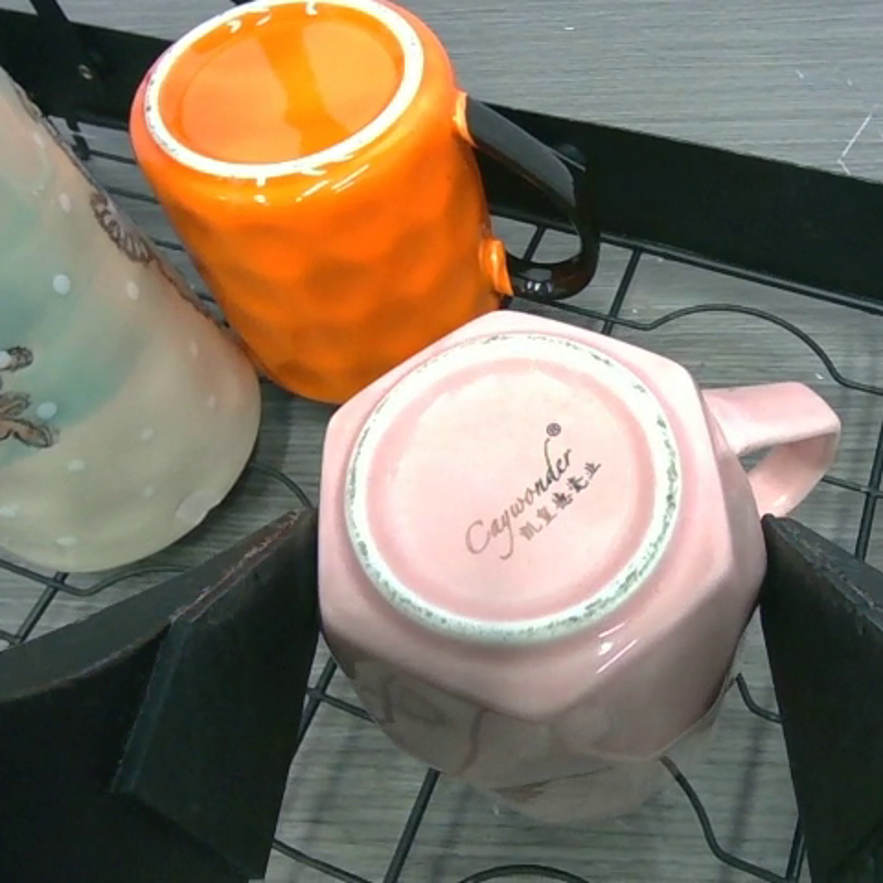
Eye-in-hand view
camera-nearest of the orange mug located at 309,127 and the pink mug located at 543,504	the pink mug
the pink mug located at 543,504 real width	68 mm
